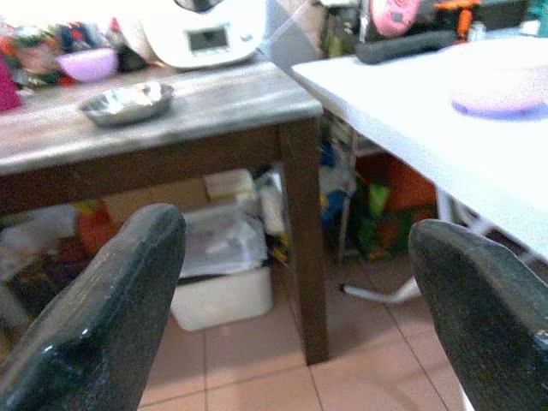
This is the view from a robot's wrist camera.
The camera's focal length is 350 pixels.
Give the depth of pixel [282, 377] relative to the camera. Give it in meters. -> 0.912
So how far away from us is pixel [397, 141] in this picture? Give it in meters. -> 0.426
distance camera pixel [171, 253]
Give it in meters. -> 0.089
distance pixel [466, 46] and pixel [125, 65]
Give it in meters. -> 0.857
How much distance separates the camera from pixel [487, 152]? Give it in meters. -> 0.326
